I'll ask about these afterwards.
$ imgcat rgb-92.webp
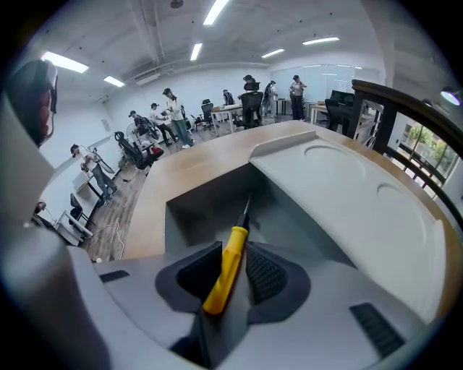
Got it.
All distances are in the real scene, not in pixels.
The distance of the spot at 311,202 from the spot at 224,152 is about 0.307 metres.
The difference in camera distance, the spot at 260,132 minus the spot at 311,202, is 0.360 metres.
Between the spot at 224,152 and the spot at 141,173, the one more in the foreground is the spot at 224,152.
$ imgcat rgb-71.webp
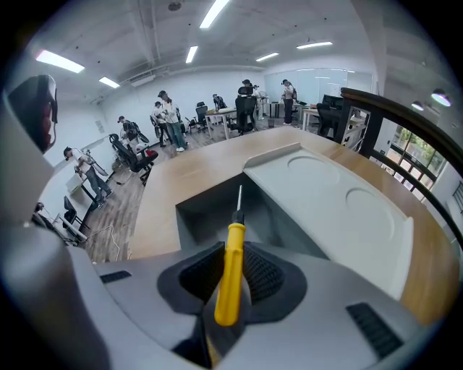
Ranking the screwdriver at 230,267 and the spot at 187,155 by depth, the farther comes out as the spot at 187,155.
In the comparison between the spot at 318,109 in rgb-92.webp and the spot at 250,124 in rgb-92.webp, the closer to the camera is the spot at 318,109 in rgb-92.webp.
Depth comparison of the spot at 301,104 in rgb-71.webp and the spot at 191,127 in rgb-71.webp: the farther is the spot at 191,127 in rgb-71.webp.
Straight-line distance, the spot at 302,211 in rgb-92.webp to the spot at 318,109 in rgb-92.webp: 2.360 metres.
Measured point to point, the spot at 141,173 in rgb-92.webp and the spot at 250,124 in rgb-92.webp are 2.939 metres apart.
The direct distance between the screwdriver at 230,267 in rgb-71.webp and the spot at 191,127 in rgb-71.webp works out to 5.553 metres.
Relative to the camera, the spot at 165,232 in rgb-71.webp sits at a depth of 0.187 metres.
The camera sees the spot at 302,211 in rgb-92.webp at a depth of 0.086 metres.
